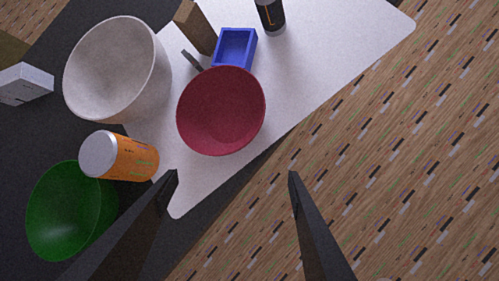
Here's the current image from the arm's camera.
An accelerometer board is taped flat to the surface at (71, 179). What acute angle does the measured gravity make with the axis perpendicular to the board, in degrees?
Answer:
62°
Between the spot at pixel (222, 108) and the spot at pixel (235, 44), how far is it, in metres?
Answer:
0.13 metres
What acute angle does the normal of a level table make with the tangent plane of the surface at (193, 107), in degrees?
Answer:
35°
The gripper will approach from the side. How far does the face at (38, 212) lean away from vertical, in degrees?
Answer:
20°
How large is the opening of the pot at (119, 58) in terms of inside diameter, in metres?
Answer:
0.20 metres
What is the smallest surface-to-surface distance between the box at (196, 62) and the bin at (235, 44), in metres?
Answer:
0.02 metres
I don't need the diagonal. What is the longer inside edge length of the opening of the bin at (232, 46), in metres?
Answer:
0.07 metres
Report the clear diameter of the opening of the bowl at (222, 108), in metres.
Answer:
0.15 metres
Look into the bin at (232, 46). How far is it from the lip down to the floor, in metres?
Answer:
0.02 metres
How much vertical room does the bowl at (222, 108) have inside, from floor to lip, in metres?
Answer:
0.05 metres
